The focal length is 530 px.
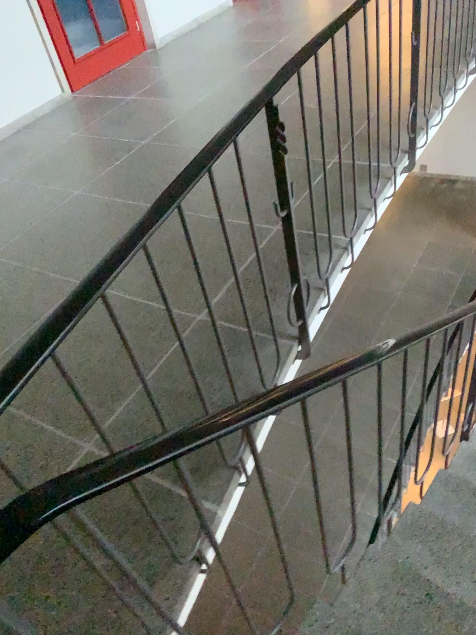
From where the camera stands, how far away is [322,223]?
2494mm

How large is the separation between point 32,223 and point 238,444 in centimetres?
212

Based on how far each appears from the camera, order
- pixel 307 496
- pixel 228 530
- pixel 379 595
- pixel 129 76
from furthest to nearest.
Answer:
pixel 129 76 → pixel 379 595 → pixel 307 496 → pixel 228 530

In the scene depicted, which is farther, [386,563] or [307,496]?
[386,563]

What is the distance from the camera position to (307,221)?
242 cm

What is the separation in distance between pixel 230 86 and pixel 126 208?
1.75 m

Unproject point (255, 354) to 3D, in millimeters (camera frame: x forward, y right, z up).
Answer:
(1882, 66, -157)

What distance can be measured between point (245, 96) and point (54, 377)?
2761 mm

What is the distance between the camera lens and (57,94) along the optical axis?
4551 millimetres

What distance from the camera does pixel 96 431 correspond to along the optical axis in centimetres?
175

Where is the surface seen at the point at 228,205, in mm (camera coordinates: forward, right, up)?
(2396, -40, 478)

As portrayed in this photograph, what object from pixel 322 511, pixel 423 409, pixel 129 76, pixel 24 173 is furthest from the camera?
pixel 129 76

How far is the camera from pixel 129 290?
2.17m

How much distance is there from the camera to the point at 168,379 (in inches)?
75.2

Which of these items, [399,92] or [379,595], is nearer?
[379,595]

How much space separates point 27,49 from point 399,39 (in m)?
2.94

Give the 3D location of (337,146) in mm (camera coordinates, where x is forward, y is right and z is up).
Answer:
(2289, 437, 716)

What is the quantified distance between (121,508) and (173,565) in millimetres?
233

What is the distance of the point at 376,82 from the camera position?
2.74m

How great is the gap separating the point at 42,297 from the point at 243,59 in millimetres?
3135

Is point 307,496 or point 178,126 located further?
point 178,126

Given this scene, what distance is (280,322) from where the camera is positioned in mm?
2051

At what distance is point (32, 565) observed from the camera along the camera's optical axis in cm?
142
